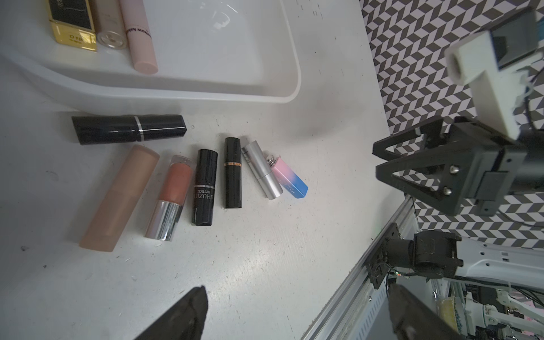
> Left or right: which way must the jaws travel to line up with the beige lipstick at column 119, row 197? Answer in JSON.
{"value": "left"}
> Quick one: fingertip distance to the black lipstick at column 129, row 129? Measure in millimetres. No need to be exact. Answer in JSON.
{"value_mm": 181}
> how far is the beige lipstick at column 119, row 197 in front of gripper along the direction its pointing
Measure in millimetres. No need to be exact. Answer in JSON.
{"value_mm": 74}
